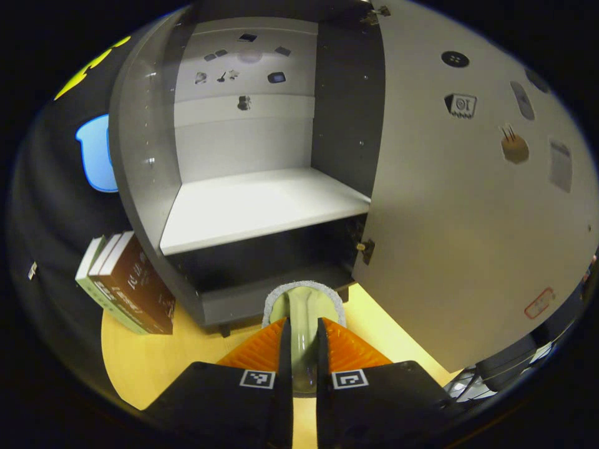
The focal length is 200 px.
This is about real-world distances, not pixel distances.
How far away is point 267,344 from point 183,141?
49.1 centimetres

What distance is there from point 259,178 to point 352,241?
0.270 m

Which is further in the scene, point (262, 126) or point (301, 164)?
point (301, 164)

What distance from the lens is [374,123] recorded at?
0.945 feet

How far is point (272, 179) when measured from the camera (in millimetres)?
447

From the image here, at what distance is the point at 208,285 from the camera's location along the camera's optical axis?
39.5 cm

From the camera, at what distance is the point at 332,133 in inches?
16.55

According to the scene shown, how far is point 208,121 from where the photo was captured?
0.380 meters

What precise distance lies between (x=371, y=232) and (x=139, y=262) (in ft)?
1.678

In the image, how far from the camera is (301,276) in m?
0.434

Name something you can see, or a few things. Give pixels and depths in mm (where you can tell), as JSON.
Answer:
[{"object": "tabletop", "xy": [155, 362]}, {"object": "cabinet door", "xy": [467, 218], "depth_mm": 178}, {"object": "open cabinet", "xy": [229, 187], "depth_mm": 403}]

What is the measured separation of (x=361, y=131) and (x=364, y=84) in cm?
11.4

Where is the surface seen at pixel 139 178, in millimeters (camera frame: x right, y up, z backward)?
(-193, 64, -177)

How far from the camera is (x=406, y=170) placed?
25.3 cm

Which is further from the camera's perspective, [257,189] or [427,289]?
[257,189]

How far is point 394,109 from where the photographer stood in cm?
23.3

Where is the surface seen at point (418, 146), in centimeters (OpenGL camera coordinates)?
(16.3, 12.2, -21.9)

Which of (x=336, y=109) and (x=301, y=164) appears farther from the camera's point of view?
(x=301, y=164)
